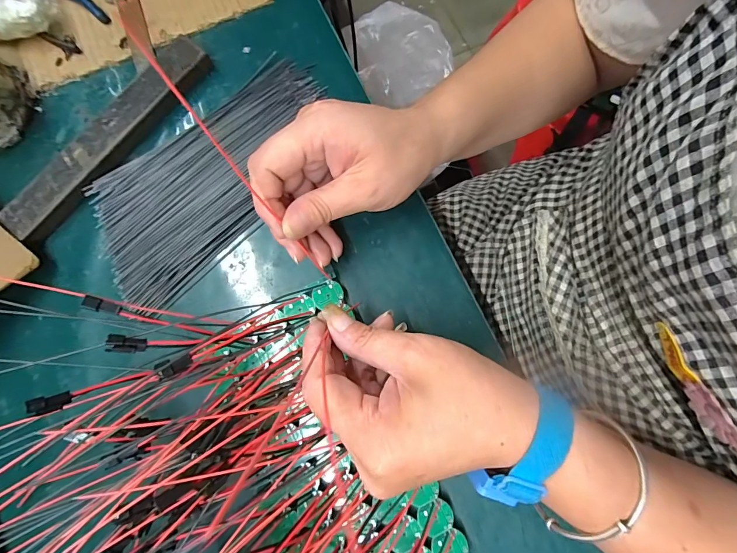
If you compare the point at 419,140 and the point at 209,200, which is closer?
the point at 419,140

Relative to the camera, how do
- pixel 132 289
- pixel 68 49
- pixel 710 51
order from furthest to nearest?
pixel 68 49, pixel 132 289, pixel 710 51

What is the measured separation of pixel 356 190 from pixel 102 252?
7.91 inches

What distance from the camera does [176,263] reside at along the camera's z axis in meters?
0.28

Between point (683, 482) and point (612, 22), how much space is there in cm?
29.1

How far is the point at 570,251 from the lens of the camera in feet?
1.04

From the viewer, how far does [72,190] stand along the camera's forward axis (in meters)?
0.28

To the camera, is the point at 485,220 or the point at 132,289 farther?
the point at 485,220

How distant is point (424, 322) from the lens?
266 millimetres

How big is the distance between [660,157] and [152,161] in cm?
32.9

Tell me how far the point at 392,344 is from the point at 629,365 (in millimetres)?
205

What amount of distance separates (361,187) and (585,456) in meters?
0.17

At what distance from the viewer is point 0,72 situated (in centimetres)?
29.3

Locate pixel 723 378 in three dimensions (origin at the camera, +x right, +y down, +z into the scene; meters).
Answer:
(0.174, 0.050, 0.184)

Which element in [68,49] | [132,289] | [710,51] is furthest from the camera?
[68,49]

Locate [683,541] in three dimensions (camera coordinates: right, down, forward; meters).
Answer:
(0.150, 0.126, 0.178)

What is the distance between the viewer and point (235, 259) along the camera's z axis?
0.28 m

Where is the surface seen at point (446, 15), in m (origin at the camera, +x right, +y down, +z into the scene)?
(0.242, -0.809, 1.164)

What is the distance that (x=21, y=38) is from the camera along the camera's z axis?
0.31 metres

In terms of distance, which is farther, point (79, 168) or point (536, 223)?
point (536, 223)

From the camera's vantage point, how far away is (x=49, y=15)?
31.0 cm

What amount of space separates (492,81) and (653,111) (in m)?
0.10

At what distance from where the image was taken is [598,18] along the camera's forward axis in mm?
267
